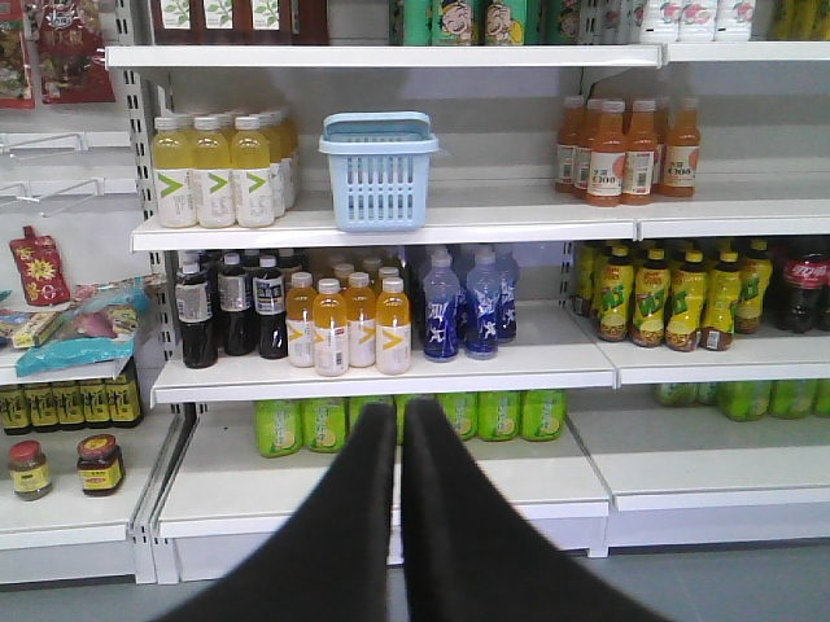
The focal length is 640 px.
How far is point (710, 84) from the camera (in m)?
1.430
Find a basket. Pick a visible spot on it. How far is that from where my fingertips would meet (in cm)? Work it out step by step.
Where the fingertips would meet: pixel (400, 445), depth: about 12.0 cm
Basket: pixel (379, 175), depth: about 95.7 cm
Ahead = object depth - fingertip depth = 95.7 - 12.0 = 83.7 cm
Right of the fingertips: about -2.9 cm
Down from the fingertips: about -19.6 cm
Total distance = sqrt(ahead^2 + right^2 + down^2) = sqrt(83.7^2 + (-2.9)^2 + (-19.6)^2) = 86.0 cm
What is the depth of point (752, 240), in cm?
136.4
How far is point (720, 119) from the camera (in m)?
1.456
